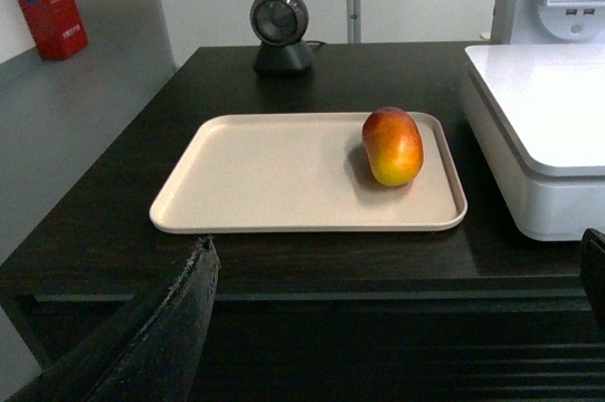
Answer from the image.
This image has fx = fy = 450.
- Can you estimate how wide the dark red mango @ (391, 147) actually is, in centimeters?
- about 5.8 cm
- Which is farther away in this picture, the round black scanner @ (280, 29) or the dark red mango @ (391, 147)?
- the round black scanner
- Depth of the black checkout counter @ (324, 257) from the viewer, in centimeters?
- about 39.0 cm
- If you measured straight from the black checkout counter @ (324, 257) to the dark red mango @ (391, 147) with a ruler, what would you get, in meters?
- about 0.125 m
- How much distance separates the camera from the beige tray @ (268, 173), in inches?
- about 19.4 in
